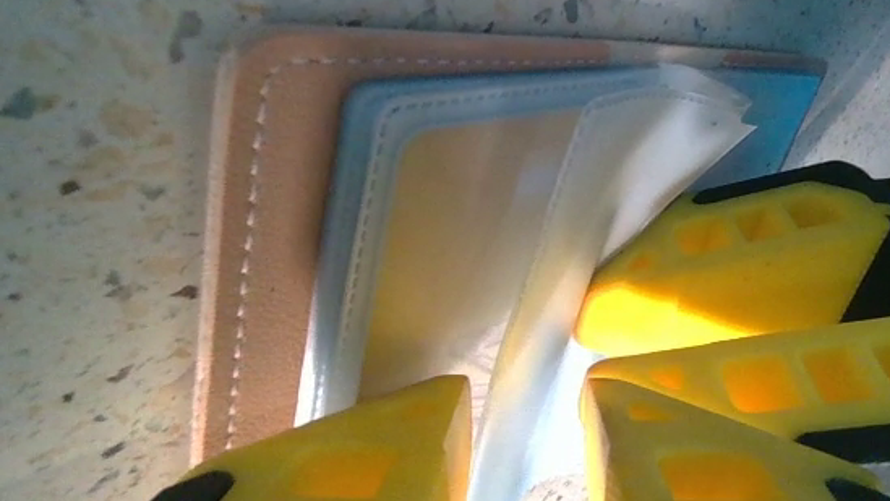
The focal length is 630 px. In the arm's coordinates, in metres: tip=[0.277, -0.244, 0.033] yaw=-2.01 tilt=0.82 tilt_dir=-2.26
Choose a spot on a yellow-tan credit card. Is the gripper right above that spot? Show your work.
Yellow-tan credit card: at (446, 222)
Spot straight below the gripper: (458, 351)
Gap right in the image ≈ 0.001 m
Gap up in the image ≈ 0.027 m
Image right, in the arm's axes = (cos(yaw), sin(yaw)) = (cos(-2.01), sin(-2.01)) = (-0.425, -0.905)
Image up, in the arm's axes = (-sin(yaw), cos(yaw)) = (0.905, -0.425)
Move = gap right × image right + gap up × image up = 0.001 × (-0.425, -0.905) + 0.027 × (0.905, -0.425) = (0.024, -0.012) m
Goal = tip + move = (0.277, -0.244) + (0.024, -0.012) = (0.301, -0.256) m
Length of the move = √(0.024² + (-0.012)²) = 0.027 m
Lined up (within 0.02 m)? 0.027 ≥ 0.02, so no
